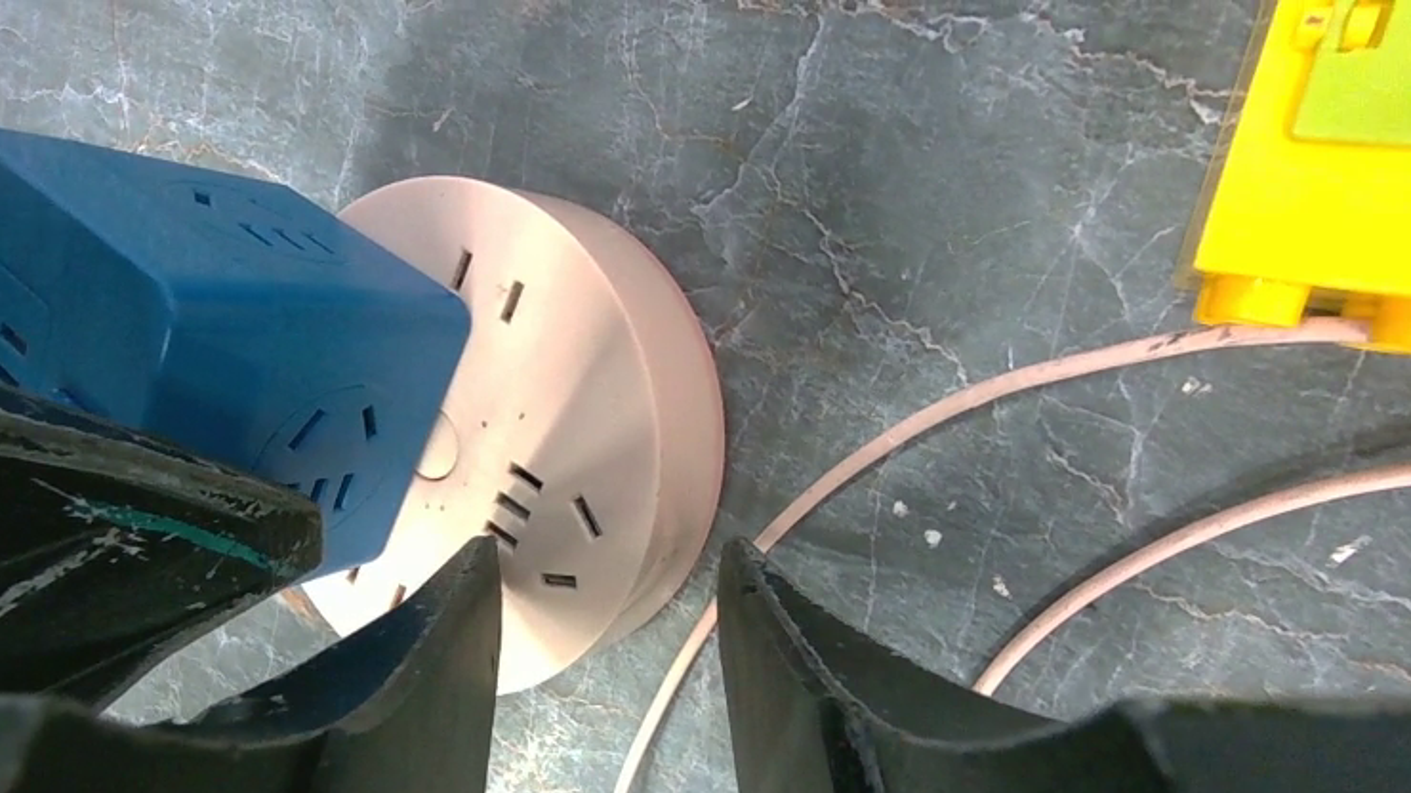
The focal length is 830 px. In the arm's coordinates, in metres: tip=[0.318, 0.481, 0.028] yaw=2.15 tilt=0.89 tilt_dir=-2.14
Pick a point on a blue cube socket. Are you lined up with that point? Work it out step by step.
Blue cube socket: at (145, 286)
Where the gripper would land if lowered vertically: (612, 553)
Gap right in the image ≈ -0.030 m
Gap up in the image ≈ 0.044 m
Image right, in the arm's axes = (cos(yaw), sin(yaw)) = (cos(2.15), sin(2.15)) = (-0.547, 0.837)
Image up, in the arm's axes = (-sin(yaw), cos(yaw)) = (-0.837, -0.547)
Move = gap right · image right + gap up · image up = -0.030 · (-0.547, 0.837) + 0.044 · (-0.837, -0.547) = (-0.020, -0.049) m
Goal = tip + move = (0.318, 0.481) + (-0.020, -0.049) = (0.298, 0.432) m
Distance to move = √((-0.020)² + (-0.049)²) = 0.053 m
Lined up (within 0.02 m)? 0.053 ≥ 0.02, so no
